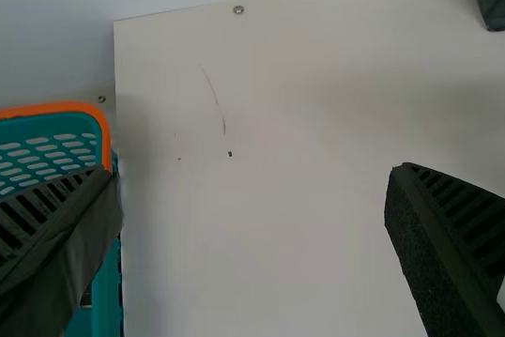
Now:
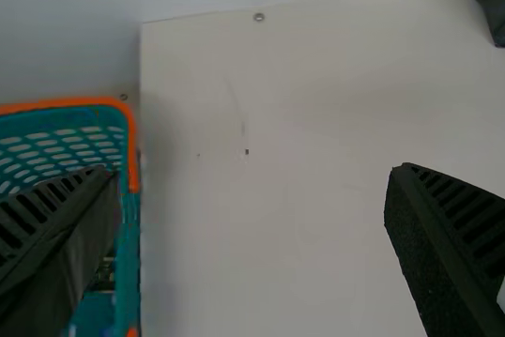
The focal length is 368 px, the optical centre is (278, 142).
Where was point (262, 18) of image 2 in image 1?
[242, 10]
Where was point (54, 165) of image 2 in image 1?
[31, 175]
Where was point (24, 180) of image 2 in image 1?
[1, 192]
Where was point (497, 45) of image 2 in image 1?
[489, 29]
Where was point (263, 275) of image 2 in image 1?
[251, 284]
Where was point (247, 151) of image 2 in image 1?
[230, 153]
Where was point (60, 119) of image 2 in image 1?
[30, 127]
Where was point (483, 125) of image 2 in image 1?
[478, 114]
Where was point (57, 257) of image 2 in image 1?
on the gripper
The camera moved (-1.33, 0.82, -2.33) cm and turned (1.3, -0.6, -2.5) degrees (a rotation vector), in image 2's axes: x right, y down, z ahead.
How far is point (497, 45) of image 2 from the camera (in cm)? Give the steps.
Match in image 1: (489, 29)
Lens distortion: small
With the camera's turn undone = (489, 29) rotated by (-1.3, 0.6, 2.5) degrees = (497, 47)
Disparity in y = 47 - 45 = 2 px, too small to triangulate
Depth by eye ≈ 49.0 cm
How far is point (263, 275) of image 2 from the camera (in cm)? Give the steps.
Match in image 1: (251, 284)
Lens distortion: small
With the camera's turn undone = (251, 284) rotated by (-1.3, 0.6, 2.5) degrees = (248, 292)
Disparity in y = 292 - 275 = 17 px
Pixels from centre = 292 - 142 = 150 px
Depth = (focal length · move down - pixels from centre · move ahead) / disparity = (368 · 0.82 - 150 · (-2.33)) / 17 = (301.76 - (-349.5)) / 17 = 651.26 / 17 = 38.3 cm
